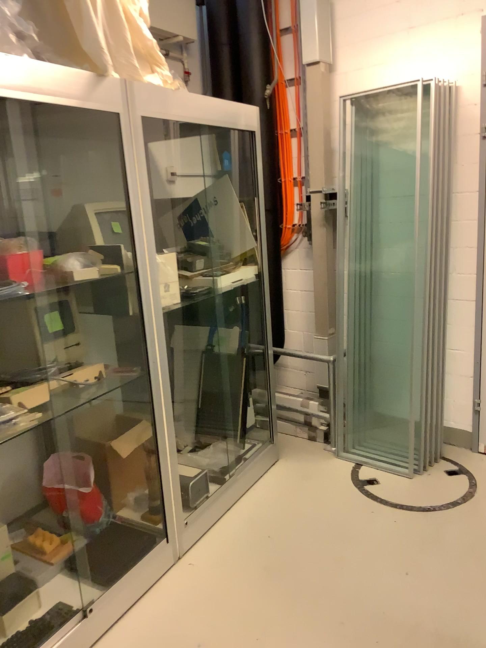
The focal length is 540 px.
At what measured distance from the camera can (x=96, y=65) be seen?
77.9 inches

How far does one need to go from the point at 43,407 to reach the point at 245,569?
110 centimetres

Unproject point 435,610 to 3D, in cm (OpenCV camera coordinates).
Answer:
(71, 108, 199)

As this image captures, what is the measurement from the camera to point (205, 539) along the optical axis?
2.51m

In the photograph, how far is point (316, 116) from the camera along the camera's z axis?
3379mm

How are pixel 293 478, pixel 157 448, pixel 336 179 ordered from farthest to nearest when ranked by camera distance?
pixel 336 179 > pixel 293 478 > pixel 157 448

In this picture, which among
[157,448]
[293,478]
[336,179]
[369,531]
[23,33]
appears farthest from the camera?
[336,179]

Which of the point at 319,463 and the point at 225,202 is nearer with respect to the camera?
the point at 225,202

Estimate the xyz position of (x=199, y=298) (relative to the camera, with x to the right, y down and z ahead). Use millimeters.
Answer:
(-245, -106, 3152)

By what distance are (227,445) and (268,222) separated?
1475 millimetres

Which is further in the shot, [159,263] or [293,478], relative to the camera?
[293,478]

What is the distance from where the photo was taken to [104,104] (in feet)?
6.22

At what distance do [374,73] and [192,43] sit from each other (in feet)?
3.80

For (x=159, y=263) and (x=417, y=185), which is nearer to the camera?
(x=159, y=263)

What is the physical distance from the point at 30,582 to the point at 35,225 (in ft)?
4.88

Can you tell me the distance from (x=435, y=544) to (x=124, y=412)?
5.19 ft

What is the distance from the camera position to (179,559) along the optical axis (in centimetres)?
237

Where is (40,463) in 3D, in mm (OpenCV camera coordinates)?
(-944, 686, 2529)

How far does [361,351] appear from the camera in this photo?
130 inches

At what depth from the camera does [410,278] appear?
3.09 meters

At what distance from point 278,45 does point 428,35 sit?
3.17 feet

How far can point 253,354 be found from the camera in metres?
3.29

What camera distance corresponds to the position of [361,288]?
3.23m
